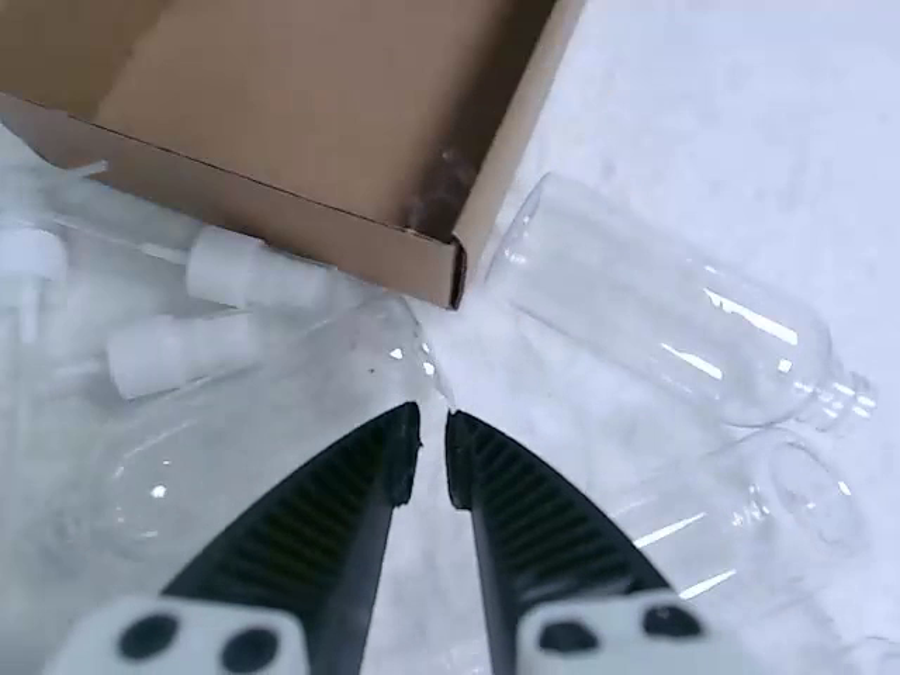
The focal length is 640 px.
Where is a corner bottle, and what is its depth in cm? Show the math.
Position in the image: (661, 317)
Edges: (510, 227), (841, 401)
Apparent size = √((841 − 510)² + (401 − 227)²) = 374 px
Physical size ≈ 12.2 cm
Distance = focal length × physical size / apparent size = 640 × 12.2 / 374 = 20.9 cm
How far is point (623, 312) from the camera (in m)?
0.214
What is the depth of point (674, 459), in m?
0.203
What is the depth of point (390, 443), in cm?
12.4
